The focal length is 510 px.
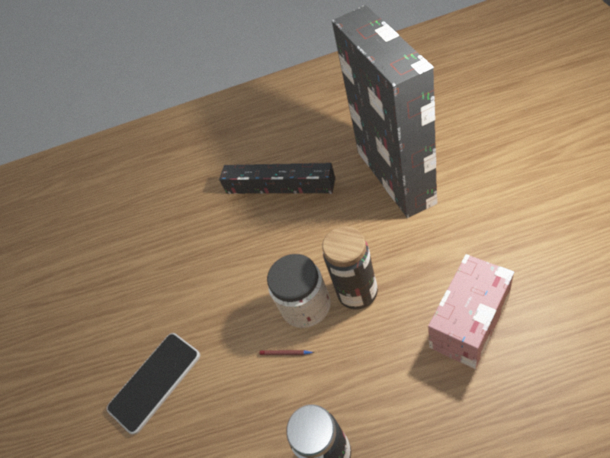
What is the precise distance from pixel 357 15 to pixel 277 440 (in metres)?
0.611

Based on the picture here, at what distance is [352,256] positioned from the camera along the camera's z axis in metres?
0.670

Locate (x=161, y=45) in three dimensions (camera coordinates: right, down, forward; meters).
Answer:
(-0.761, -0.971, 2.692)

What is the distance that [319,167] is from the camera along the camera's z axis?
0.911 meters

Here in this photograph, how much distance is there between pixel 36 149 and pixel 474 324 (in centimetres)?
234.4

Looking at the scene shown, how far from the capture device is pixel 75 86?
2646mm

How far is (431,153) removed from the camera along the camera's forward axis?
0.759 meters

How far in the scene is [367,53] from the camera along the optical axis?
0.685 meters

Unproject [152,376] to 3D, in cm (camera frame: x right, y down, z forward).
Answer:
(-23.4, 22.7, 78.2)

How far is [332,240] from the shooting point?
693 millimetres

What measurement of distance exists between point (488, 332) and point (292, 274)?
27.5 centimetres

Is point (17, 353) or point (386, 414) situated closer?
point (386, 414)

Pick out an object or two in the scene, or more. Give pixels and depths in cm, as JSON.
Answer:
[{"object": "jar", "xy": [350, 267], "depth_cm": 68.2}, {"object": "box", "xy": [278, 179], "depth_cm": 91.8}, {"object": "pen", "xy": [284, 353], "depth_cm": 75.7}]

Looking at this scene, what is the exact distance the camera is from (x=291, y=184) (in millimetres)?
924

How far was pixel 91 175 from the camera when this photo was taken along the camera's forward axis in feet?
3.638

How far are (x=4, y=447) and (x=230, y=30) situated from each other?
2290 millimetres

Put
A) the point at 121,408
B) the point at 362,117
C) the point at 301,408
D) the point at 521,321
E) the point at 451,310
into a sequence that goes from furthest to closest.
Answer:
the point at 362,117 → the point at 121,408 → the point at 521,321 → the point at 451,310 → the point at 301,408

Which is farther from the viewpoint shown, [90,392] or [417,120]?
[90,392]
